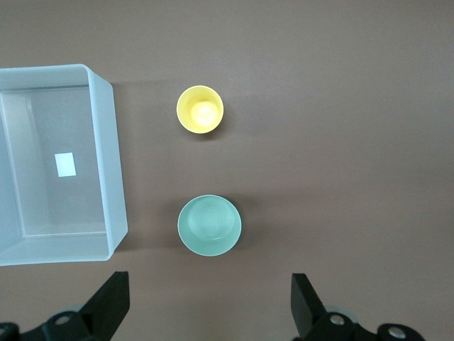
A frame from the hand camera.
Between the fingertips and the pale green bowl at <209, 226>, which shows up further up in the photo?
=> the pale green bowl at <209, 226>
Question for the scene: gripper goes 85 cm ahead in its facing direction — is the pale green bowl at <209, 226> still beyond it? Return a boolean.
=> false
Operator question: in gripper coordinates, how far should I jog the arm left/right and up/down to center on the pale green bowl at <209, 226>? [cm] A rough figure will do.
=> left: 3 cm, down: 8 cm
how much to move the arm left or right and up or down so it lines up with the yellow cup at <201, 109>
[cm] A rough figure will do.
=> left: 4 cm, up: 15 cm
